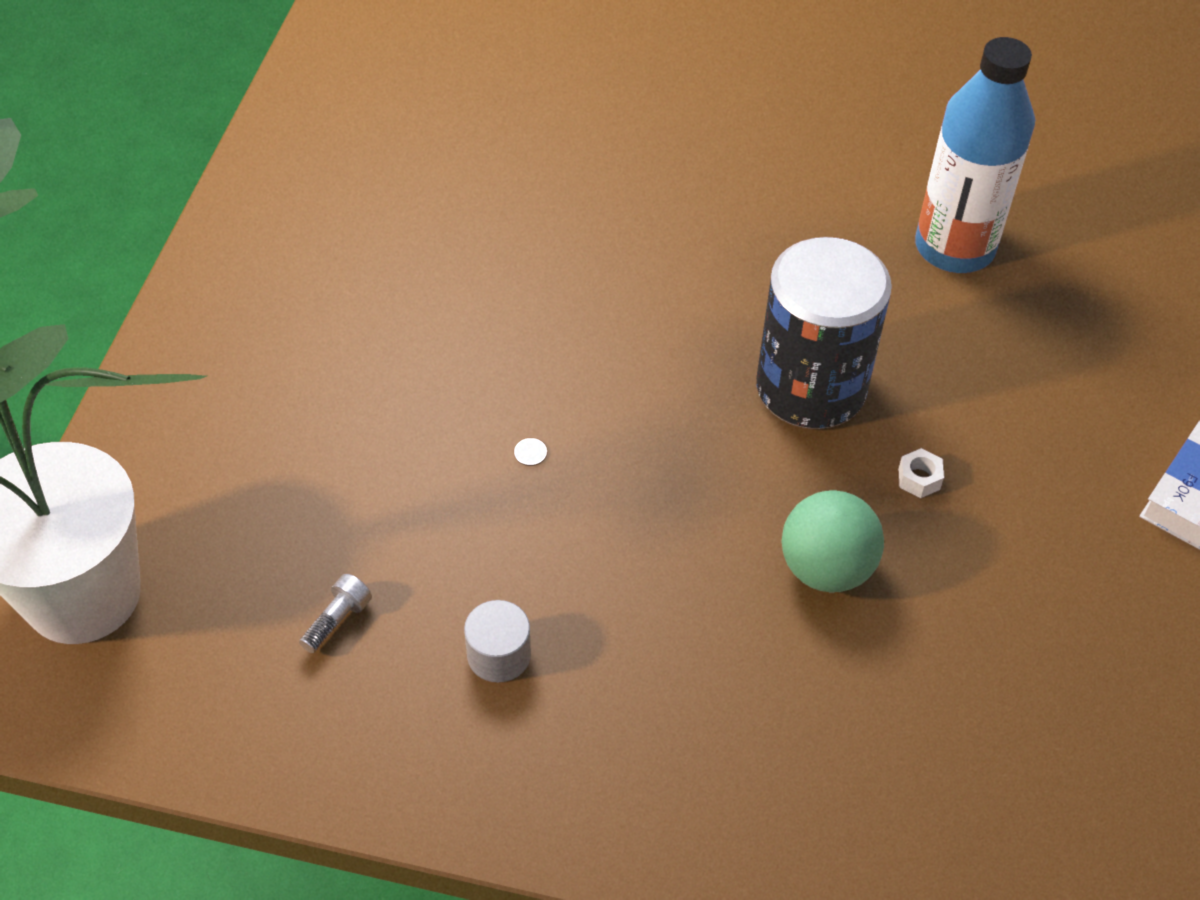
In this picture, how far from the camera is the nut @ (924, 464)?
It's about 1050 mm away.
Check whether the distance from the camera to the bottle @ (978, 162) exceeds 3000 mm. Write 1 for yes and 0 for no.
0
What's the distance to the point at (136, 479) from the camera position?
1042 mm.
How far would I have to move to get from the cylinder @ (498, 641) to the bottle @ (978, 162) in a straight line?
Close to 448 mm.
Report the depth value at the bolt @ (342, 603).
Roughly 970 mm from the viewpoint.
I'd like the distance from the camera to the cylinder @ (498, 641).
940 mm from the camera.
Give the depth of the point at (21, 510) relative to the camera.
Depth: 920 mm.
